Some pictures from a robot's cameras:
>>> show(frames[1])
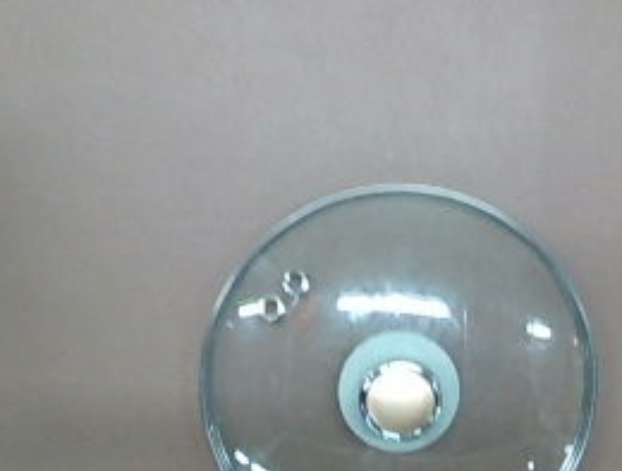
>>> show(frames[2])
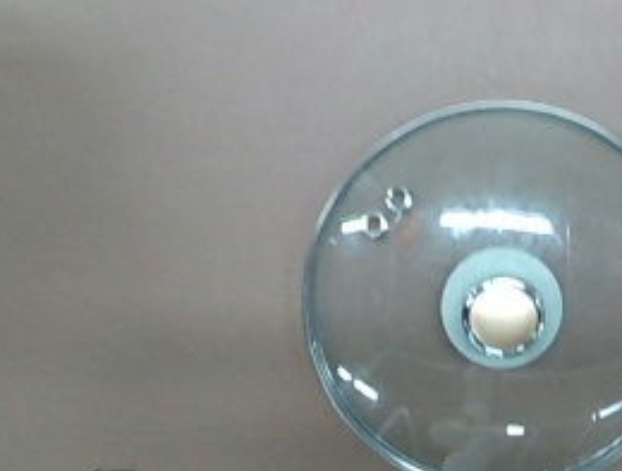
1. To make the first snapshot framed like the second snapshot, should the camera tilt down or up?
Down.
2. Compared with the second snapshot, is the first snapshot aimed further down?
No.
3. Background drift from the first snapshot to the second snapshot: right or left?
Right.
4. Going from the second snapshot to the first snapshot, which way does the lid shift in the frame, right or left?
Left.
